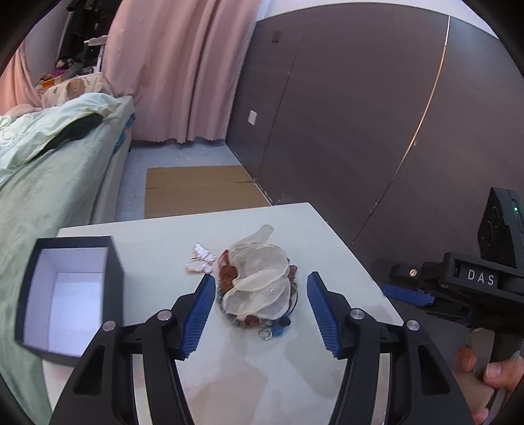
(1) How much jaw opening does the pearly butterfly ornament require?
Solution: 3cm.
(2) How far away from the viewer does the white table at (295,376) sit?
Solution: 16cm.
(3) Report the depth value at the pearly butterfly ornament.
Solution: 23cm.
